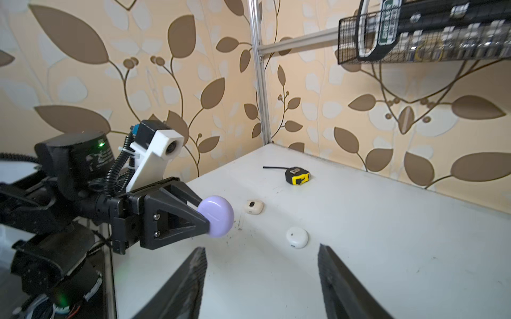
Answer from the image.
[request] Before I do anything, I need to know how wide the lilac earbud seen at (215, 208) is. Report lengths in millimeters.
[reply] 33 millimetres
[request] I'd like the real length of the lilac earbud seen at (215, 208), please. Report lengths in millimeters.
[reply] 49 millimetres
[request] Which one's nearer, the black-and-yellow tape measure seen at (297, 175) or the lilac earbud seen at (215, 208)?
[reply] The lilac earbud
